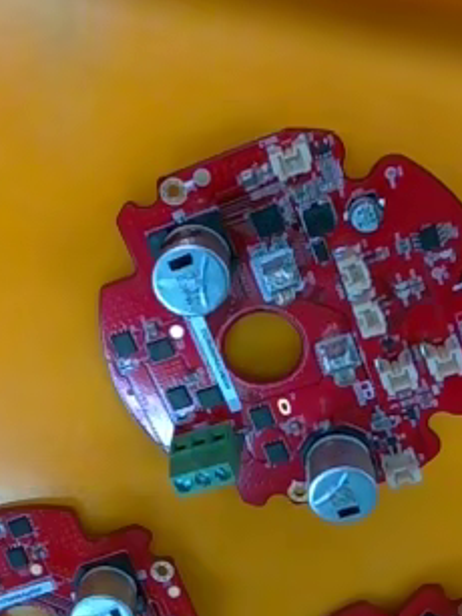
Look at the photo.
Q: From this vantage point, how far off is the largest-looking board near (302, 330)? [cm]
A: 18.3
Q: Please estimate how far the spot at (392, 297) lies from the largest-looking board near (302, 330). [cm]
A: 2.1
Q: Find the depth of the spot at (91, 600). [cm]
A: 19.0
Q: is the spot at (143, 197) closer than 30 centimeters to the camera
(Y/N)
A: Y
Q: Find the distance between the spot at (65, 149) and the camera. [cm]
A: 17.2
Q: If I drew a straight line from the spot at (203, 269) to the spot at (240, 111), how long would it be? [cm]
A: 3.7
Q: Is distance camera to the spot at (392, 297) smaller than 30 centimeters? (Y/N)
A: Y
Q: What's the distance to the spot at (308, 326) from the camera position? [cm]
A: 18.2
